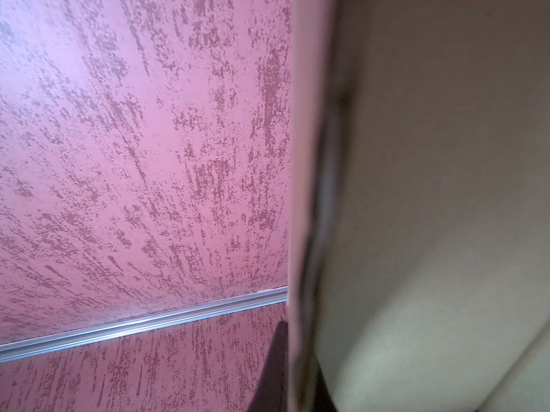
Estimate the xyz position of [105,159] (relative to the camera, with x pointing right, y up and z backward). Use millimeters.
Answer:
(-188, 49, -267)

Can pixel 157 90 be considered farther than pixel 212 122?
No

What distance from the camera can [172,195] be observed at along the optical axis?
335 millimetres

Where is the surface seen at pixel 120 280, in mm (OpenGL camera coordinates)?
(-318, -144, -499)

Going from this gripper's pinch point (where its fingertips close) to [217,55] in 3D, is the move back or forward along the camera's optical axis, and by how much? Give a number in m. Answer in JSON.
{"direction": "forward", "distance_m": 0.115}

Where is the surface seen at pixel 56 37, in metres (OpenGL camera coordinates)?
(-0.163, 0.118, -0.180)

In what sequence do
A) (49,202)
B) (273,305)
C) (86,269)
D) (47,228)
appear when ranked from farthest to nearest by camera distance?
(273,305) → (86,269) → (47,228) → (49,202)

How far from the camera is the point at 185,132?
26.2cm

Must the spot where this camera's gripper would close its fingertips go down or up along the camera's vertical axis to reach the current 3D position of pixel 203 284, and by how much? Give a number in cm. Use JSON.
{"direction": "down", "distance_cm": 14.3}

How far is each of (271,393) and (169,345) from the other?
785mm

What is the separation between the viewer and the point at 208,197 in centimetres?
35.8

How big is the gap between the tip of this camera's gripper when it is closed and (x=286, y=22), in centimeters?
22.7

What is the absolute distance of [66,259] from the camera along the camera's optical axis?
15.65 inches

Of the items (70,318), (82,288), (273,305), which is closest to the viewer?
(82,288)

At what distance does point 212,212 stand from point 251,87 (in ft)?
0.680

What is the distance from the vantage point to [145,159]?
27.9cm

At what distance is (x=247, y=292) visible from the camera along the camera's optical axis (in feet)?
2.507

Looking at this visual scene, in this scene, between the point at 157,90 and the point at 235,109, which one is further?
the point at 235,109

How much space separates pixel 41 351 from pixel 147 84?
0.808m

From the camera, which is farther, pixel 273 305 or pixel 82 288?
pixel 273 305

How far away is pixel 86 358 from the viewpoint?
663 millimetres

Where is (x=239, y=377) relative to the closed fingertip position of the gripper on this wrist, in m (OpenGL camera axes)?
(-0.106, -0.411, -0.582)

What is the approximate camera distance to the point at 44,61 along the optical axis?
18.9 cm

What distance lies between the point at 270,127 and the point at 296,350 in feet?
0.804

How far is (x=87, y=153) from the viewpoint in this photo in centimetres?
25.8

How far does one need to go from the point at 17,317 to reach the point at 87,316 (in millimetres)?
123

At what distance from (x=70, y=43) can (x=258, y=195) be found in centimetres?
25.6
